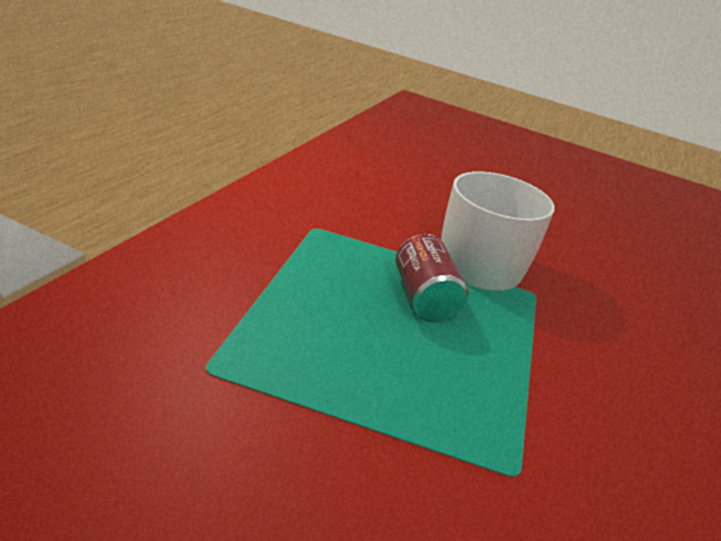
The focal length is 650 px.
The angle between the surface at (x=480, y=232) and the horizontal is 89°.
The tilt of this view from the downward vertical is 58°.
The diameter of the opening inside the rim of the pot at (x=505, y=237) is 0.140 meters.
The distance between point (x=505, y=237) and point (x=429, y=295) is 0.150 meters.
